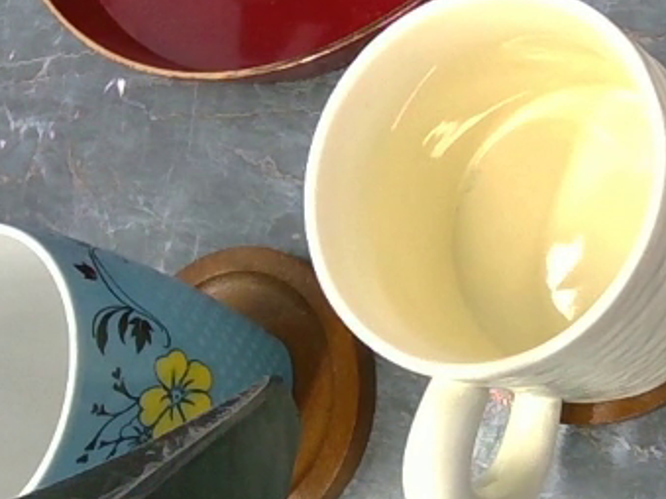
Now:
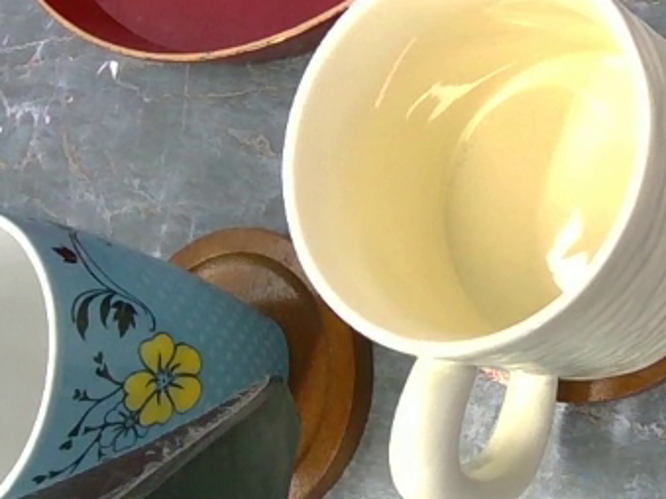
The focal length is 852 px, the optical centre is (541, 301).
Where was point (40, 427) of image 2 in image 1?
[58, 441]
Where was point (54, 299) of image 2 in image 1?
[75, 315]
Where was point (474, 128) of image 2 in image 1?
[482, 156]
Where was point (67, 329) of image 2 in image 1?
[87, 344]
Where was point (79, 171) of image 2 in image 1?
[83, 187]
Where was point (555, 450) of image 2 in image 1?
[556, 471]
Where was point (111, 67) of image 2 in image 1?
[118, 85]
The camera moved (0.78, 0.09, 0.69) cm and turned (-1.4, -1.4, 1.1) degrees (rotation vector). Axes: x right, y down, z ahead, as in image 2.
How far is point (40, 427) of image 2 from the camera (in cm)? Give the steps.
Same point in image 1: (58, 441)
Lens distortion: small
With the camera's turn undone = (58, 441) rotated by (1.4, 1.4, -1.1) degrees = (89, 427)
Shift in x = 89 - 40 = 49 px
Pixels from centre = 89 - 541 = -452 px
Depth = (focal length × move right - pixels from centre × move ahead) / shift = (852 × 0.78 - (-452) × 0.69) / 49 = (664.56 - (-311.88)) / 49 = 976.44 / 49 = 19.9 cm
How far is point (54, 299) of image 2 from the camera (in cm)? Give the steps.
Same point in image 1: (75, 315)
Lens distortion: small
With the camera's turn undone = (75, 315) rotated by (1.4, 1.4, -1.1) degrees = (102, 303)
Shift in x = 102 - 54 = 48 px
Pixels from centre = 102 - 541 = -439 px
Depth = (focal length × move right - pixels from centre × move ahead) / shift = (852 × 0.78 - (-439) × 0.69) / 48 = (664.56 - (-302.91)) / 48 = 967.47 / 48 = 20.2 cm
